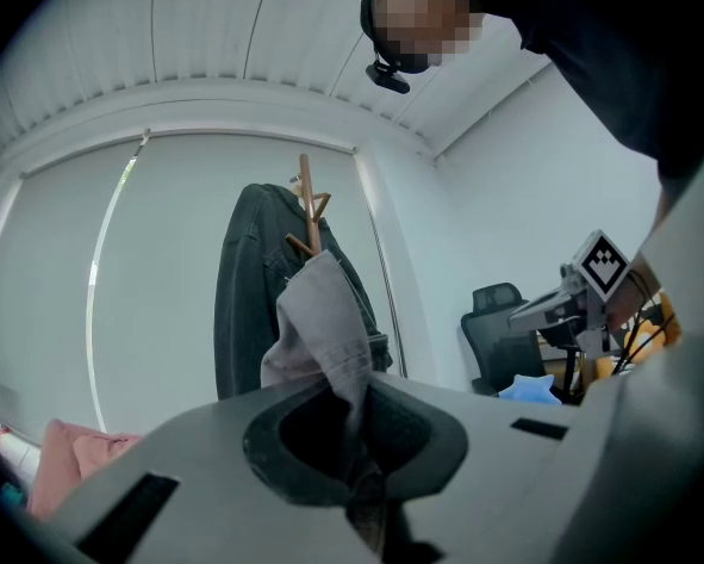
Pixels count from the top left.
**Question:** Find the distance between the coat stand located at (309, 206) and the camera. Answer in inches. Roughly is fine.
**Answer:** Close to 21 in.

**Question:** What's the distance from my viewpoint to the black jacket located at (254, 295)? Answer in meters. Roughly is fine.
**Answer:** Depth: 0.24 m.

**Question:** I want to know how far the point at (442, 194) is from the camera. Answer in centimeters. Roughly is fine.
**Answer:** Roughly 166 cm from the viewpoint.

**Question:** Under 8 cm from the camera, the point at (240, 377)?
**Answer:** No.

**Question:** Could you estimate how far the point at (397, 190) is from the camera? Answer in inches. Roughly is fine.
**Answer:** Depth: 50 in.

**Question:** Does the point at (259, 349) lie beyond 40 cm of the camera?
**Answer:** No.

